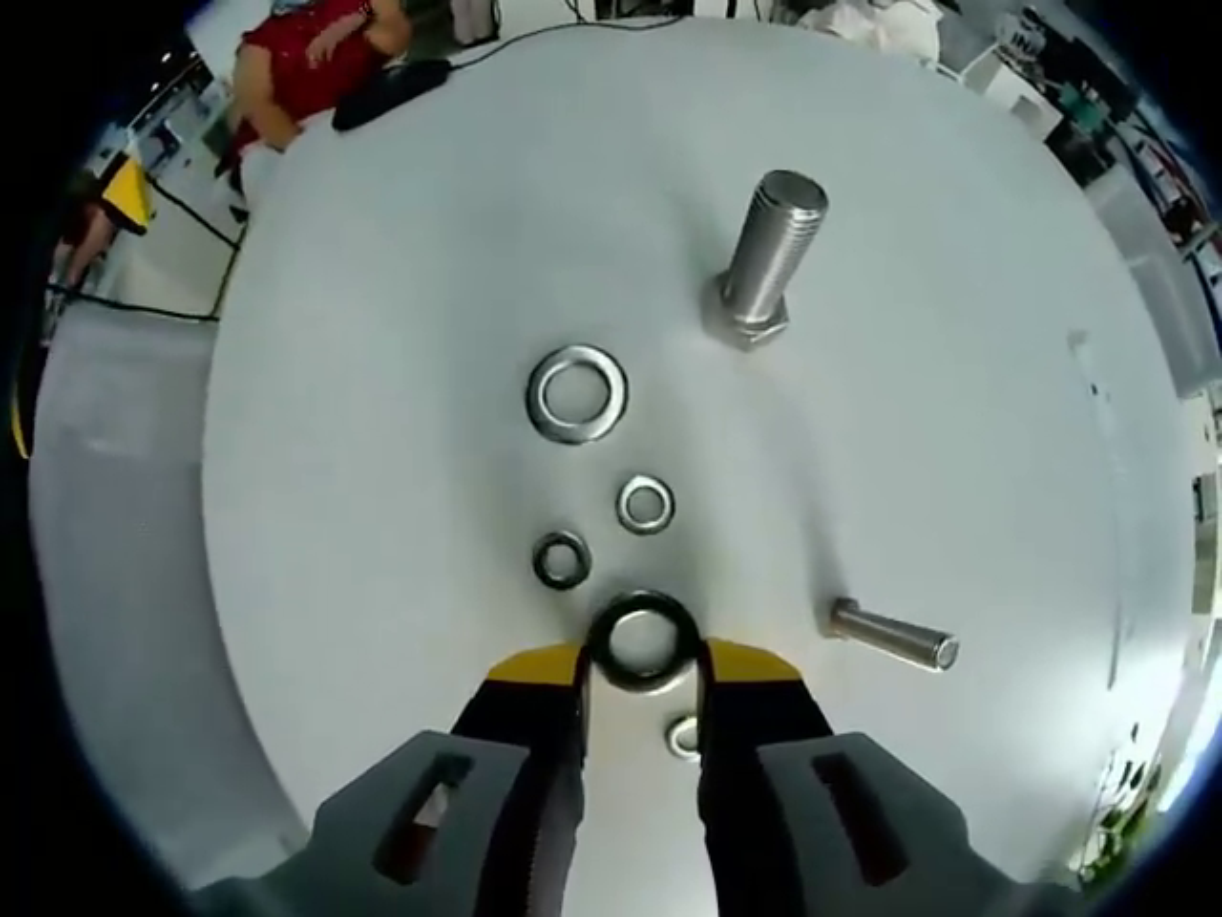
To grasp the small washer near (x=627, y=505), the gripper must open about 0.8 inches.
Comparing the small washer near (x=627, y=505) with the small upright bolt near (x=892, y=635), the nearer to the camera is the small upright bolt.
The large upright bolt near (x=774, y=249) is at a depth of 3.8 inches.
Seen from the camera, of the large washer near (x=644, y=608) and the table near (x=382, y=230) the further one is the table.
